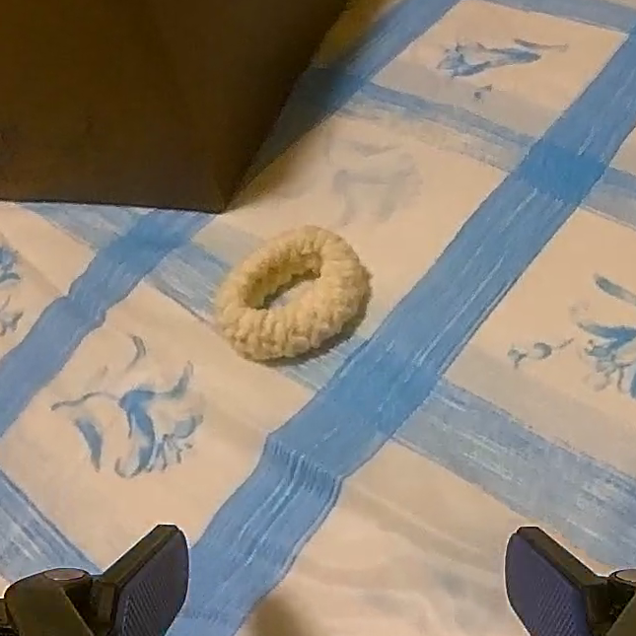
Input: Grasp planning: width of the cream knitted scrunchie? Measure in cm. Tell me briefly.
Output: Somewhere near 4.9 centimetres.
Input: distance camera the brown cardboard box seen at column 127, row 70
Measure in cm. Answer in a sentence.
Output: Its depth is about 22.6 centimetres.
